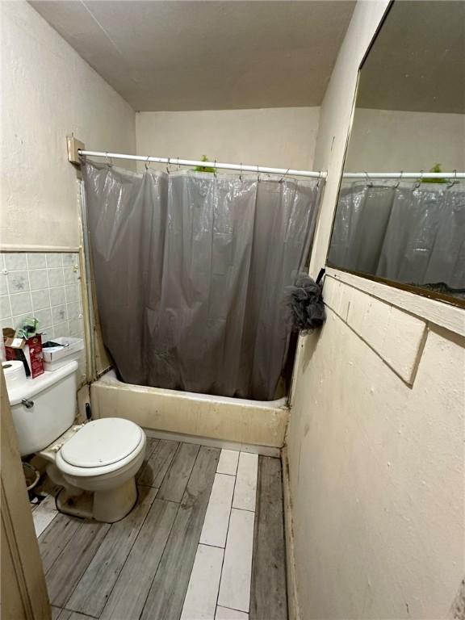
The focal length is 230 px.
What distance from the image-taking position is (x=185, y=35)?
3.69 feet

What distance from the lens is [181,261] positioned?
1.42 meters

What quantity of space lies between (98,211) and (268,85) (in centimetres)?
127

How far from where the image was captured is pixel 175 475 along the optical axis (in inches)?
53.1

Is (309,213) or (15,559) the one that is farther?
(309,213)

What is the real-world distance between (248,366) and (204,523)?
0.82 m

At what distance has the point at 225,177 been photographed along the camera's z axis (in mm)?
1303

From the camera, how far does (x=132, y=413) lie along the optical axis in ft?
5.14

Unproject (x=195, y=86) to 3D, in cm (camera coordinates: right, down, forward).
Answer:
(-23, -140, 147)

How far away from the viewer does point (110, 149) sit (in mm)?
1590

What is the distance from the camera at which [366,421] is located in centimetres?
49

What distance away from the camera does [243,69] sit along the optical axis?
1.30 metres

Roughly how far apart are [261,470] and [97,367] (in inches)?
49.8

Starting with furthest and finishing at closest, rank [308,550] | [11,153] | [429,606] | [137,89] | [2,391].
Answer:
[137,89], [11,153], [308,550], [2,391], [429,606]

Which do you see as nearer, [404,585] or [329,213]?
[404,585]

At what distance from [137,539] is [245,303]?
4.10 ft

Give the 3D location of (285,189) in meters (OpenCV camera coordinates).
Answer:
(0.29, -0.65, 1.27)

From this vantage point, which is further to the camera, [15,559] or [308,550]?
[308,550]

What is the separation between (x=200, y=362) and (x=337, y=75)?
5.64 ft

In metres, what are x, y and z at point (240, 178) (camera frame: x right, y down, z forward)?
(0.05, -0.72, 1.28)

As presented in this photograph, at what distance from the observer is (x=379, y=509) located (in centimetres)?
41

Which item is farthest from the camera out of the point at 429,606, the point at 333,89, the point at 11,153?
the point at 333,89

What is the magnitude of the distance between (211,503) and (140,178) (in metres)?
1.82
